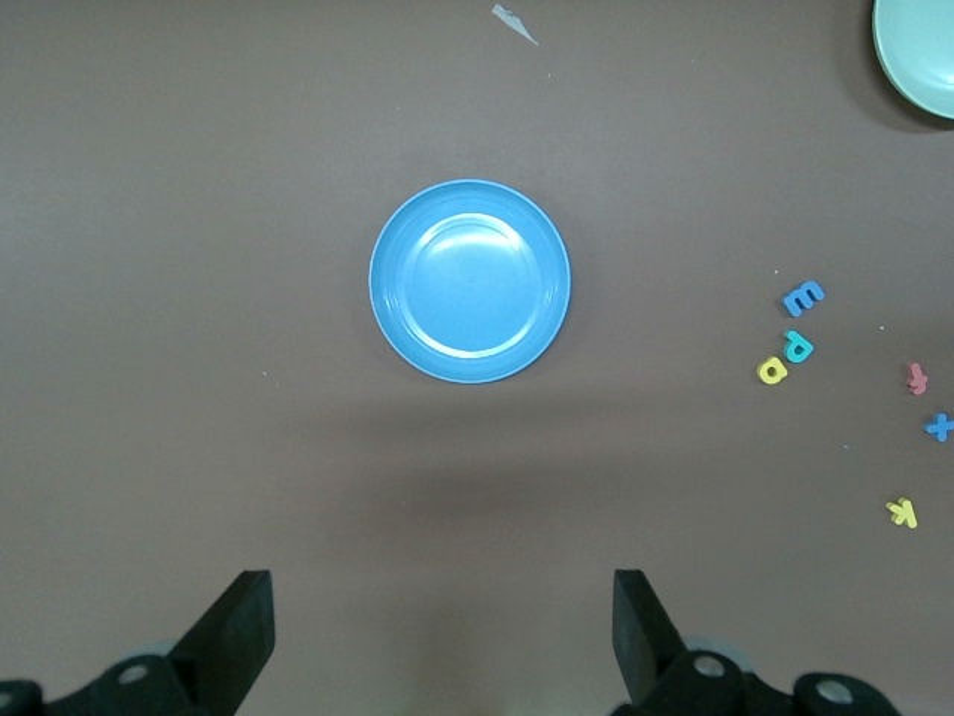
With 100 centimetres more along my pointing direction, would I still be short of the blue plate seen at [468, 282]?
No
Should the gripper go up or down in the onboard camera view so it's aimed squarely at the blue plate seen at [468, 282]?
Up
